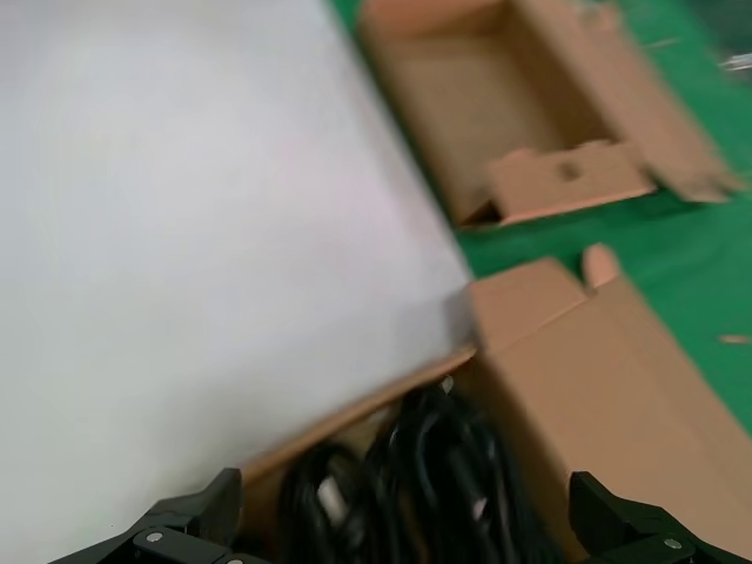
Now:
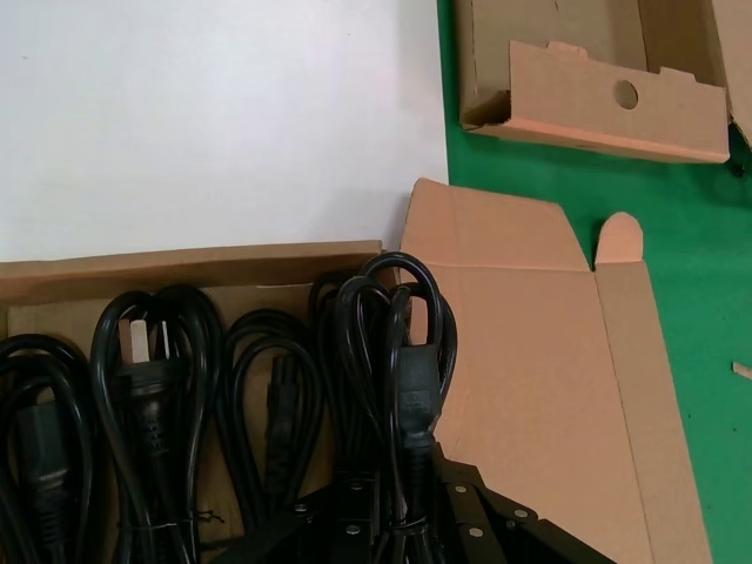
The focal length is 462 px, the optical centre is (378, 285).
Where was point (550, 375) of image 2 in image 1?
[608, 393]
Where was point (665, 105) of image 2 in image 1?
[595, 168]
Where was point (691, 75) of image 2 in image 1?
[606, 141]
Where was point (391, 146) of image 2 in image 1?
[419, 262]
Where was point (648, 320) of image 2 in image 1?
[647, 323]
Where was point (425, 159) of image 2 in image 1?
[447, 263]
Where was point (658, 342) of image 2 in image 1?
[662, 337]
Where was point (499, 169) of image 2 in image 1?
[498, 250]
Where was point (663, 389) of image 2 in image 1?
[682, 371]
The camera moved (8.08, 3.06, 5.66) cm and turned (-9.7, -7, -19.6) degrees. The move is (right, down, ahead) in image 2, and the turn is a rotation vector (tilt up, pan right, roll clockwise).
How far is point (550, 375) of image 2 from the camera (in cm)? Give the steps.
Same point in image 1: (608, 393)
Lens distortion: small
Without the rotation = (608, 393) rotated by (9.7, 7, 19.6) degrees = (632, 400)
Disparity in x = 632 - 550 = 82 px
Pixels from centre = 632 - 378 = 254 px
Depth = (focal length * move right - pixels from centre * move ahead) / disparity = (462 * 8.08 - 254 * 5.66) / 82 = (3732.96 - 1437.64) / 82 = 2295.32 / 82 = 28.0 cm
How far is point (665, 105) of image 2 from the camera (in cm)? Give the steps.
Same point in image 1: (595, 168)
Lens distortion: small
Without the rotation = (595, 168) rotated by (9.7, 7, 19.6) degrees = (725, 172)
Disparity in y = 172 - 105 = 67 px
Pixels from centre = 172 - 285 = -113 px
Depth = (focal length * move down - pixels from centre * move ahead) / disparity = (462 * 3.06 - (-113) * 5.66) / 67 = (1413.72 - (-639.58)) / 67 = 2053.3 / 67 = 30.6 cm
